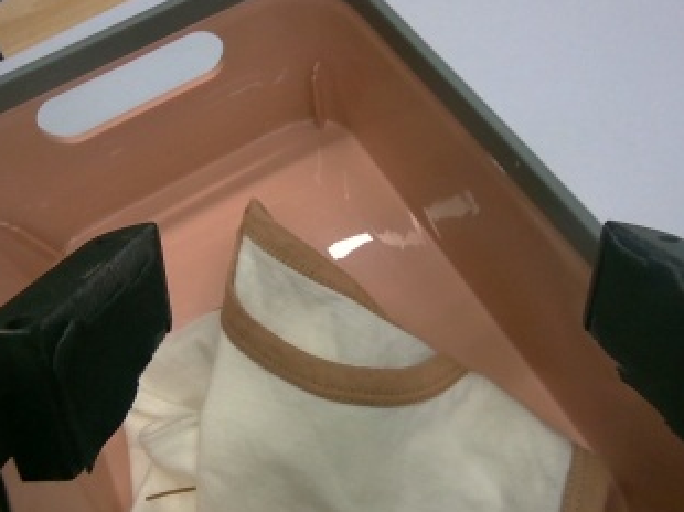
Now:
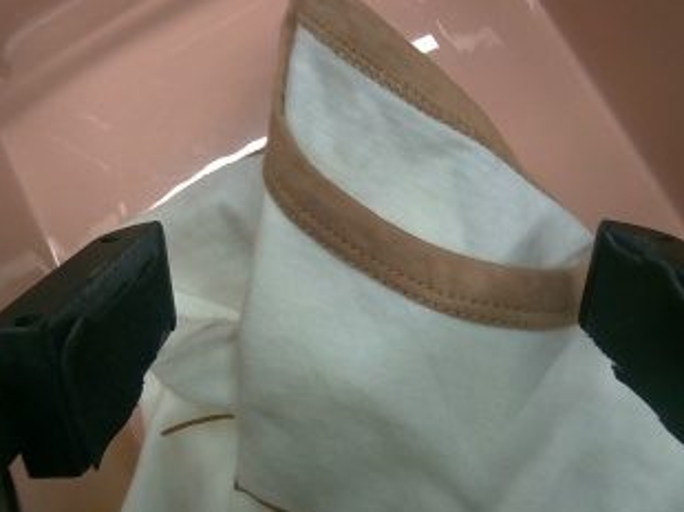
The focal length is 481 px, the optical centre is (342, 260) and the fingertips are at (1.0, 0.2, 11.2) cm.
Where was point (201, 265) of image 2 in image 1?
[183, 382]
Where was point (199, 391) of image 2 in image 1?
[173, 461]
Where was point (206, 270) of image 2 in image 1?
[185, 385]
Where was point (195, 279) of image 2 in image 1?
[178, 392]
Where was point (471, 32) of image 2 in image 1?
[380, 233]
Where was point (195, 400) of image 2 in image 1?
[170, 469]
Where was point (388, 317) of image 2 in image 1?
[291, 402]
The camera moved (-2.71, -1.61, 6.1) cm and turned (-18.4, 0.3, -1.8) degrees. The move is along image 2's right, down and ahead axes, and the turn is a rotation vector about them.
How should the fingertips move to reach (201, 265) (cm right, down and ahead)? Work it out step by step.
In image 1: (183, 382)
Lens distortion: small
Corrected for the turn = (183, 382) rotated by (18.4, -0.3, 1.8) degrees = (183, 220)
Disparity in y = 220 − 265 = -45 px
Pixels from centre = 220 − 260 = -40 px
Depth = (focal length × move down − pixels from centre × move ahead) ÷ disparity = (481 × (-1.61) − (-40) × 6.1) ÷ (-45) = (-774.41 − (-244)) ÷ (-45) = -530.41 ÷ (-45) = 11.8 cm
Right of the camera = (x − centre x) × depth ÷ focal length = (201 − 342) × 11.8 ÷ 481 = -3.5 cm
Down from the camera = (y − centre y) × depth ÷ focal length = (265 − 260) × 11.8 ÷ 481 = 0.1 cm
Offset = (right, down, depth) − fingertips = (-3.5, 0.1, 11.8) − (1.0, 0.2, 11.2) = (-4.5, -0.1, 0.6) cm
Between the fingers? maybe
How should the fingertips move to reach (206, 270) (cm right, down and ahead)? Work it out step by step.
In image 1: (185, 385)
Lens distortion: small
Corrected for the turn = (185, 385) rotated by (18.4, -0.3, 1.8) degrees = (185, 223)
Disparity in y = 223 − 270 = -47 px
Pixels from centre = 223 − 260 = -37 px
Depth = (focal length × move down − pixels from centre × move ahead) ÷ disparity = (481 × (-1.61) − (-37) × 6.1) ÷ (-47) = (-774.41 − (-225.7)) ÷ (-47) = -548.71 ÷ (-47) = 11.7 cm
Right of the camera = (x − centre x) × depth ÷ focal length = (206 − 342) × 11.7 ÷ 481 = -3.3 cm
Down from the camera = (y − centre y) × depth ÷ focal length = (270 − 260) × 11.7 ÷ 481 = 0.2 cm
Offset = (right, down, depth) − fingertips = (-3.3, 0.2, 11.7) − (1.0, 0.2, 11.2) = (-4.3, 0.0, 0.5) cm
Between the fingers? maybe
